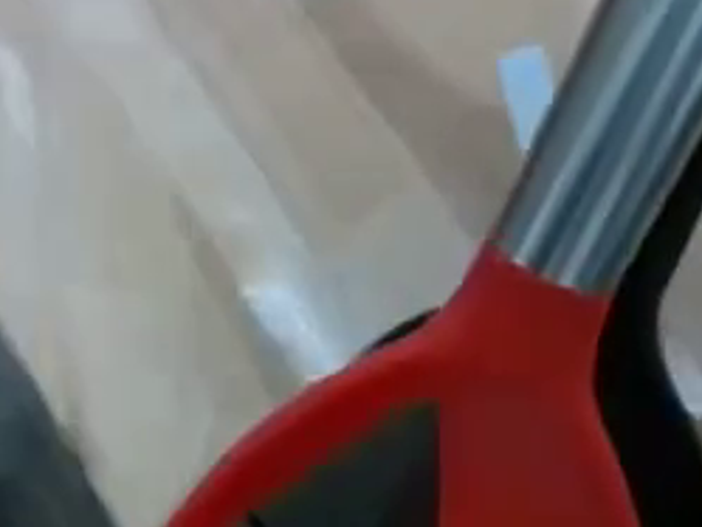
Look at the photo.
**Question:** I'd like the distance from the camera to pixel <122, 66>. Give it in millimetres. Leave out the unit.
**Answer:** 215

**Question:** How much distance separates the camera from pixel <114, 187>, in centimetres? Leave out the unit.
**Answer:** 21.3

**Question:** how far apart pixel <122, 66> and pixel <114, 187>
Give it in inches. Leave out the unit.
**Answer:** 1.0

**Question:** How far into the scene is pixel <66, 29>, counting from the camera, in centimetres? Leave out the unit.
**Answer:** 22.1

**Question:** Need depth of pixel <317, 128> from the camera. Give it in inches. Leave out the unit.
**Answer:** 7.7

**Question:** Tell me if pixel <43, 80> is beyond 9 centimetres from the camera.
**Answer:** yes

